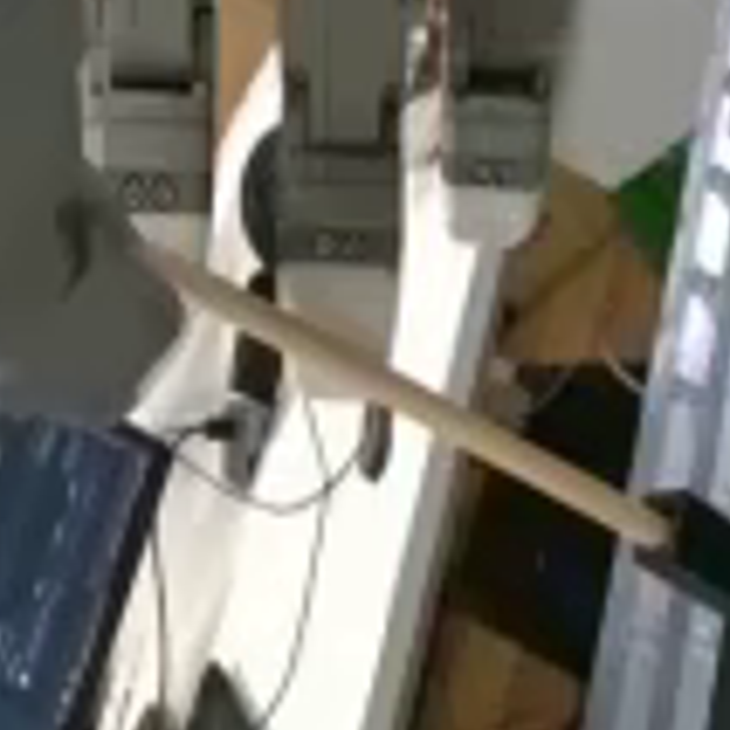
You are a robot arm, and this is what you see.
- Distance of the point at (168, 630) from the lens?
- It's about 0.996 m away.
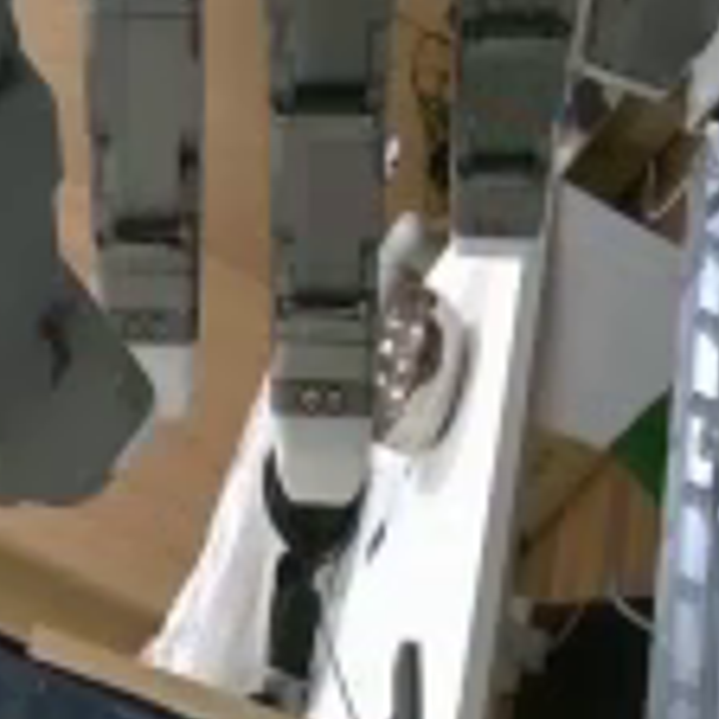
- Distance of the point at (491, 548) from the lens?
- It's about 0.615 m away.
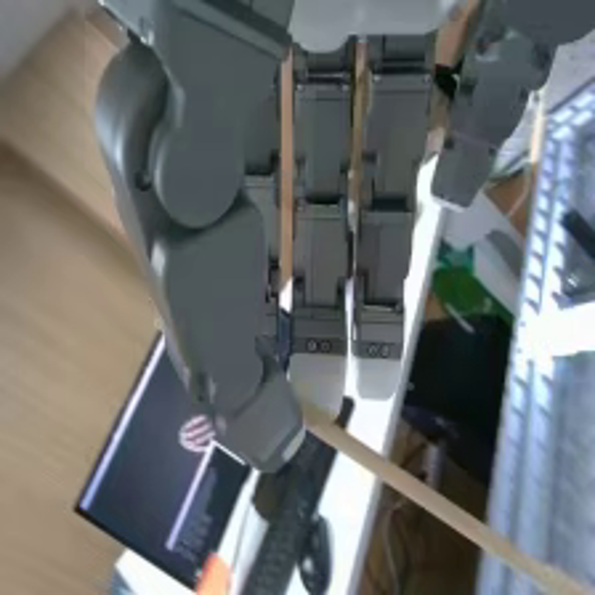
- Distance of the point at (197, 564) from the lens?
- It's about 0.847 m away.
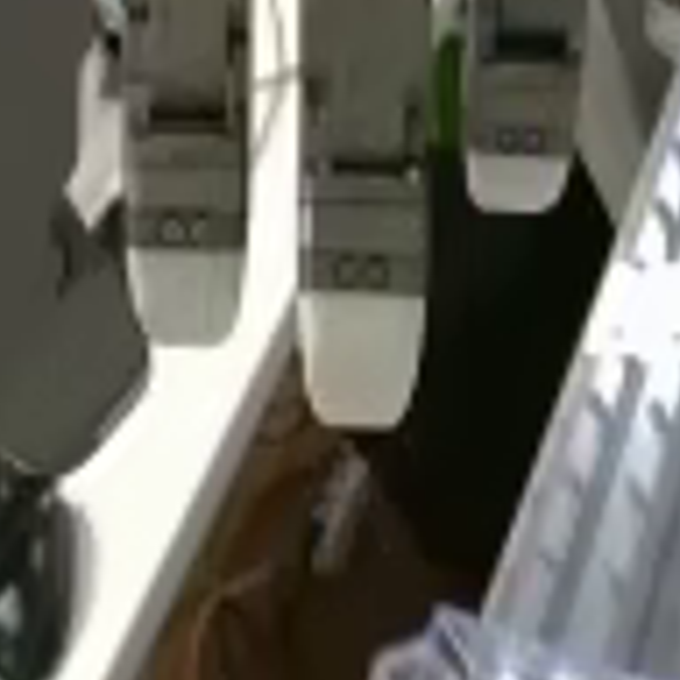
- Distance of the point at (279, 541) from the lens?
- It's about 1.678 m away.
